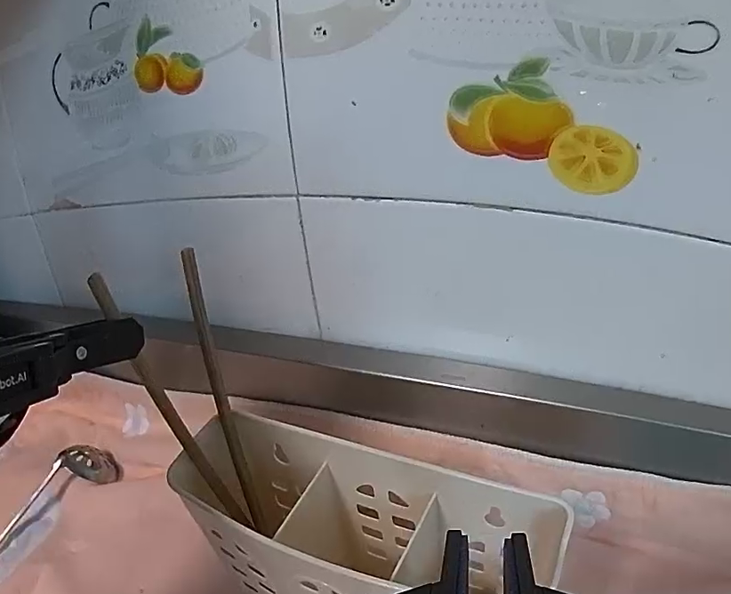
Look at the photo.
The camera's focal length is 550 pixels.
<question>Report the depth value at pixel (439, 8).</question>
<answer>251 mm, roughly.</answer>
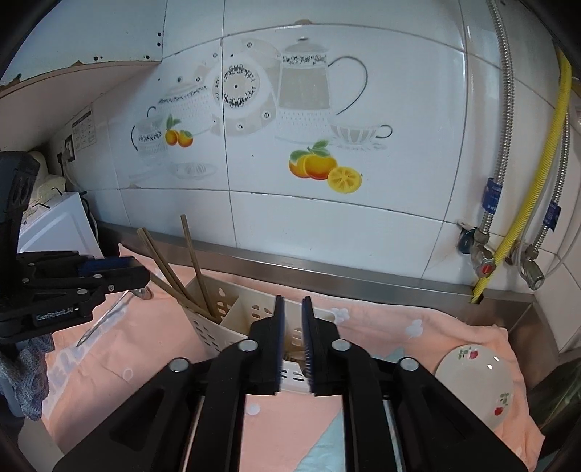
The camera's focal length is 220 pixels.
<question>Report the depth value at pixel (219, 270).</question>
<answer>408 mm, roughly.</answer>
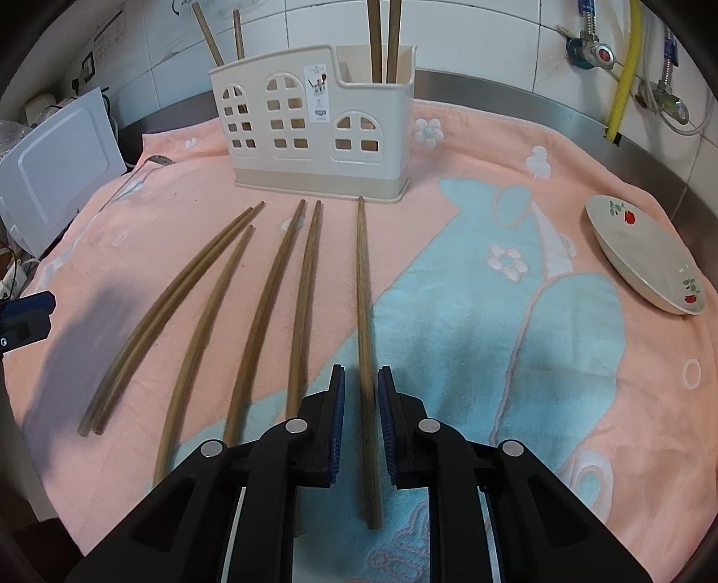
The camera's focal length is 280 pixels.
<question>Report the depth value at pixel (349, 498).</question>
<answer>97 mm, roughly.</answer>
